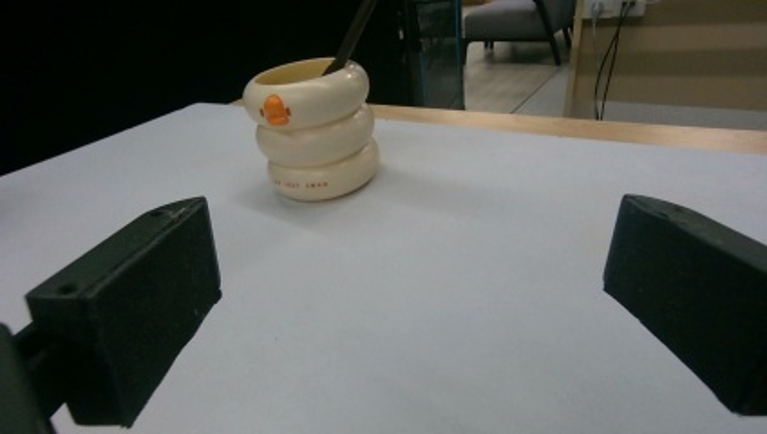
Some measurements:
How wide does the cup measure?
Answer: Approx. 4 in.
